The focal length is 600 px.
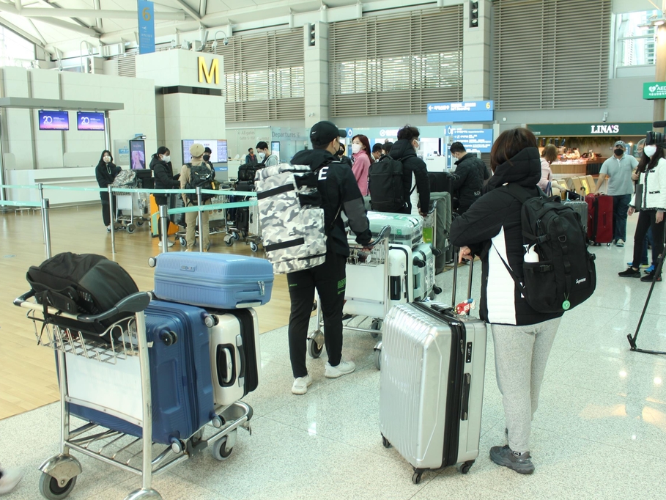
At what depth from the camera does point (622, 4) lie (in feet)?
56.4

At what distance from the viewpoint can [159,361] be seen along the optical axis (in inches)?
91.2

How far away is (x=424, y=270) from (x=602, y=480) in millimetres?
2094

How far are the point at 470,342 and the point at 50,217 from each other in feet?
43.1

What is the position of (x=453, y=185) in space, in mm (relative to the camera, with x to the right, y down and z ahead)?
(1502, -805, 7431)

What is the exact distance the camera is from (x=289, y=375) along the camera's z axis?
3.84 metres

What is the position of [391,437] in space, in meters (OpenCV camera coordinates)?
(0.26, 0.84, 2.68)

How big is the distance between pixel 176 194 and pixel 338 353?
6.87 meters

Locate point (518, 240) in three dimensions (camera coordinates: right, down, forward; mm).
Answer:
(770, -41, 2485)

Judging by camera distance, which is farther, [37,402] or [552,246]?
[37,402]

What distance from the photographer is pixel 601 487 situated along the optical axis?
96.6 inches

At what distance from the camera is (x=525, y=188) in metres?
2.54

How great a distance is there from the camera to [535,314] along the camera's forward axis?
8.17 ft

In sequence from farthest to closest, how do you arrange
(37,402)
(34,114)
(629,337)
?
1. (34,114)
2. (629,337)
3. (37,402)

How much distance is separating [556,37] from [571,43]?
0.47 m

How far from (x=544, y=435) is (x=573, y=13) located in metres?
17.9

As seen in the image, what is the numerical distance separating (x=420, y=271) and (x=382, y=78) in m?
18.2

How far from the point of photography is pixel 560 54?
18189 mm

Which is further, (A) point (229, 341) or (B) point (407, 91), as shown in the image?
(B) point (407, 91)

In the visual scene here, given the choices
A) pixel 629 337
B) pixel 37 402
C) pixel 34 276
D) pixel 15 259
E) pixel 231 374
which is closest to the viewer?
pixel 34 276

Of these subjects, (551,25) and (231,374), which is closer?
(231,374)

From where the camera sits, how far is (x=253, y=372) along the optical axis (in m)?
2.70

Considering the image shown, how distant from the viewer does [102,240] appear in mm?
10033
